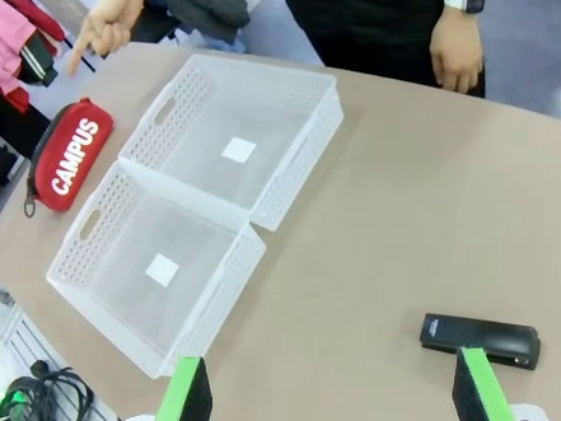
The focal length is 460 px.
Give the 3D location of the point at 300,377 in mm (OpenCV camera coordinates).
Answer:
(20, 184, 488)

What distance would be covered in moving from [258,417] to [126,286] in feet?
0.957

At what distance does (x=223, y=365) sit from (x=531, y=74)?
1657 millimetres

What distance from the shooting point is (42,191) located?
76.6 cm

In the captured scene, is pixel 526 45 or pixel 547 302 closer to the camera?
pixel 547 302

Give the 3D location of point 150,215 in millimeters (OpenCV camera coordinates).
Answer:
(-202, 7, 700)

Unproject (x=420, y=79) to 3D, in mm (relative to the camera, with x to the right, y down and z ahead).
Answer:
(247, -238, 782)

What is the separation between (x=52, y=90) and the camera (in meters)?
3.012

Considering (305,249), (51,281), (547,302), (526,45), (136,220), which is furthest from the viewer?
(526,45)

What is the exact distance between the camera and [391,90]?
24.51 inches

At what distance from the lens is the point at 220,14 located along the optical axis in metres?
2.081

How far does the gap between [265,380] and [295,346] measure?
0.054m

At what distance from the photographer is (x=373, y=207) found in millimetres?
549

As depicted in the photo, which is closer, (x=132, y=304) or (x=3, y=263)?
(x=132, y=304)

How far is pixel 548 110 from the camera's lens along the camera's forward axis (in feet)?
4.887

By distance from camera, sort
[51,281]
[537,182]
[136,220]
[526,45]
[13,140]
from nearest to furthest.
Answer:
[537,182] → [51,281] → [136,220] → [526,45] → [13,140]

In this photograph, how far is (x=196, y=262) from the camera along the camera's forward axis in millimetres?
621

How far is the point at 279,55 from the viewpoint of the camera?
7.296ft

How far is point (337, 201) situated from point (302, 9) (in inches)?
15.38

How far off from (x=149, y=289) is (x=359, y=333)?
0.313m

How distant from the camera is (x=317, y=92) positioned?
24.10 inches

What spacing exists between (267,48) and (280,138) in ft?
5.834
